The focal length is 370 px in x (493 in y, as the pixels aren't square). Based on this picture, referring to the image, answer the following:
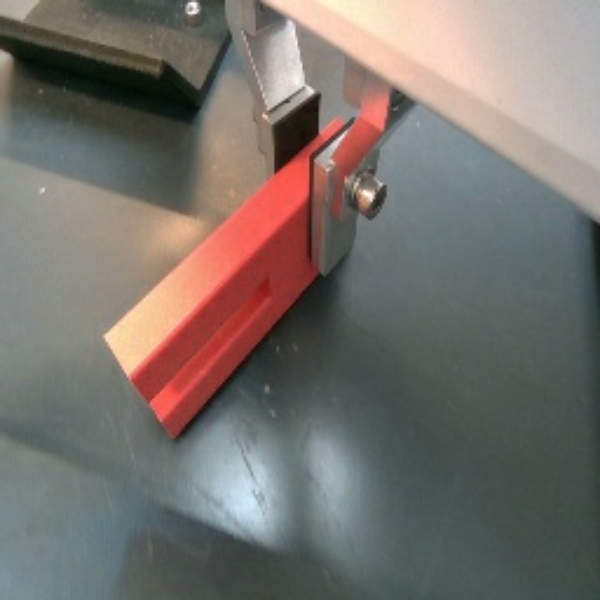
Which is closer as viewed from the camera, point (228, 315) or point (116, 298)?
point (228, 315)

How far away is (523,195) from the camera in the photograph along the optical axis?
18.3cm

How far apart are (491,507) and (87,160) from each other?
0.698 ft

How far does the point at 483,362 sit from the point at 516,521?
0.045m

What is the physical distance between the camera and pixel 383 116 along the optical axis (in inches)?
4.07

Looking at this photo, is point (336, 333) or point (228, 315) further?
point (336, 333)

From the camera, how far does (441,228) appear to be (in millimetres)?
174

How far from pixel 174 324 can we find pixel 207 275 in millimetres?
17

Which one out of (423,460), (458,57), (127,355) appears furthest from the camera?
(423,460)

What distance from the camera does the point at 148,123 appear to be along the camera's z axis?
7.71 inches

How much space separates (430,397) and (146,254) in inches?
5.09

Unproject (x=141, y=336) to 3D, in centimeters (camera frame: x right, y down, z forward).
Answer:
(-4.8, 0.9, 11.5)

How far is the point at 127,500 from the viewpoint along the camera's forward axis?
114 millimetres

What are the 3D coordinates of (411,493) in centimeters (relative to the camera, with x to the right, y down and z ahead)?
(4.2, 5.2, 12.9)

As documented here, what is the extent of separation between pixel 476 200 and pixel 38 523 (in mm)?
200

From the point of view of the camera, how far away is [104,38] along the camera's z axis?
0.211m

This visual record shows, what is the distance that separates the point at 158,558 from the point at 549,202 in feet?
0.675

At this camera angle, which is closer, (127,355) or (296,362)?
(127,355)

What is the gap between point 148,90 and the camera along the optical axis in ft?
0.635

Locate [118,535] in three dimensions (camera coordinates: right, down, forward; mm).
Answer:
(-51, 51, 105)

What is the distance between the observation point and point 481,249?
17.0 centimetres

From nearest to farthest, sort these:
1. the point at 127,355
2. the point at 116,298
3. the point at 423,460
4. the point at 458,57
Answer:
the point at 458,57 → the point at 127,355 → the point at 423,460 → the point at 116,298

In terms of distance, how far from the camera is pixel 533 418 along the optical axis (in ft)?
0.461
